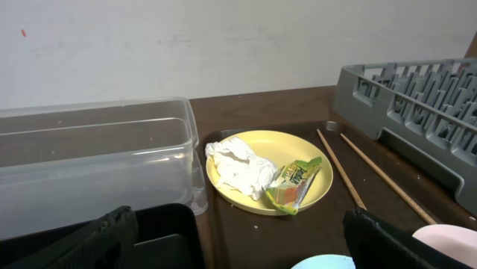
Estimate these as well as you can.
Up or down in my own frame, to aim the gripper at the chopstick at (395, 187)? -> down
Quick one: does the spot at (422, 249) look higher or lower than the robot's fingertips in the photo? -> lower
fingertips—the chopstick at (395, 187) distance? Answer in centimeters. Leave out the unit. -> 33.9
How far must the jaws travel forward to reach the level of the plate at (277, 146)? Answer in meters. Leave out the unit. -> 0.300
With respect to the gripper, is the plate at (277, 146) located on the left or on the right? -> right
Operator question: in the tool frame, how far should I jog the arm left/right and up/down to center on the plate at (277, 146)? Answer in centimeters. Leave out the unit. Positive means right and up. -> (6.5, -13.1)
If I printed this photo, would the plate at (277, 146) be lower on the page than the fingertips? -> no
